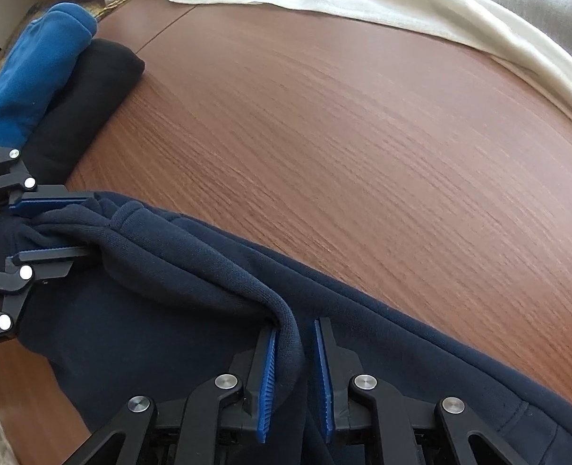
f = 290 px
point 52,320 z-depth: 13.9 cm
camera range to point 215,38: 21.4 cm
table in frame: Yes
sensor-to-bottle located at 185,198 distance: No bottle in view
